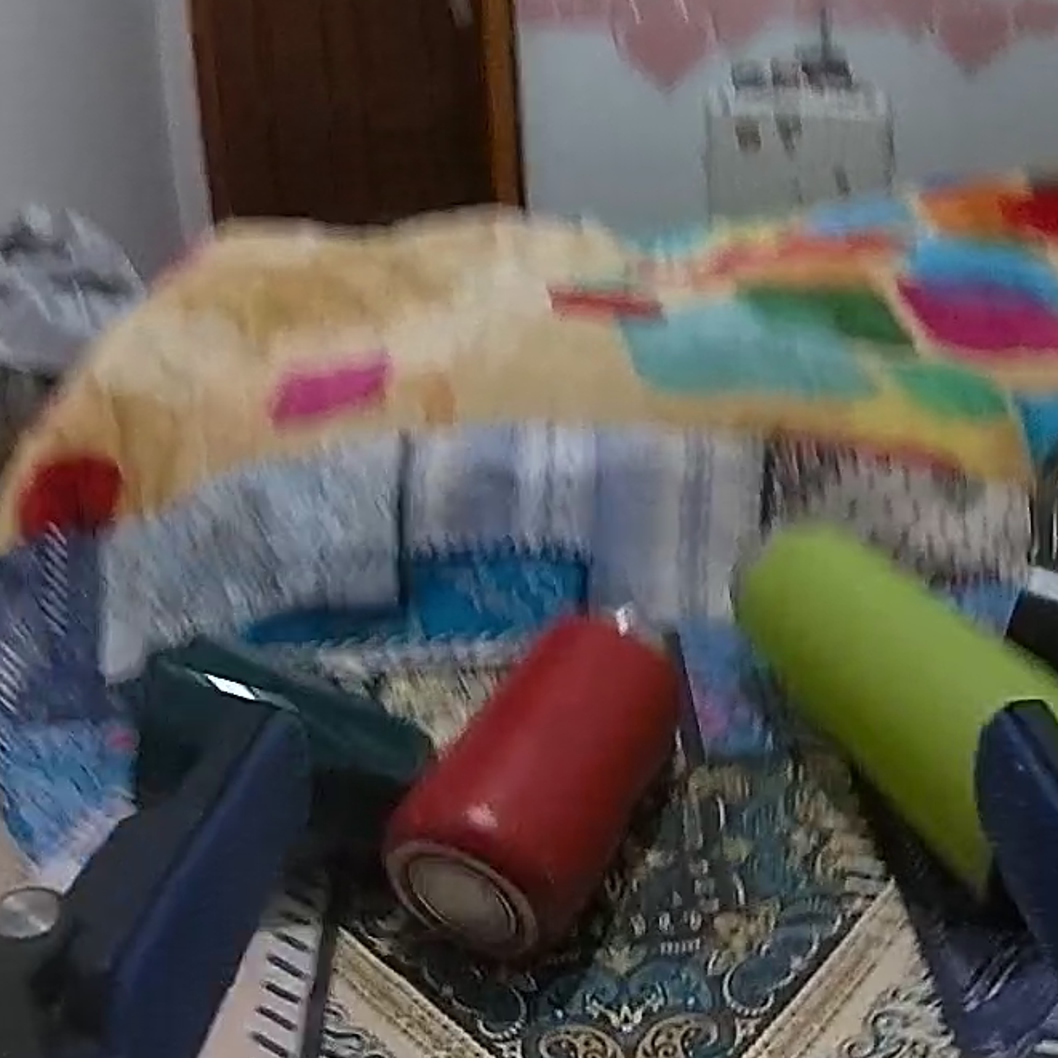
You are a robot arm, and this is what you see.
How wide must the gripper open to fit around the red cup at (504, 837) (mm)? 57 mm
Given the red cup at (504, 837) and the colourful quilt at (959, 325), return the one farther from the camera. the colourful quilt
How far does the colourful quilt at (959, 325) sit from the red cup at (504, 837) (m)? 0.70 m
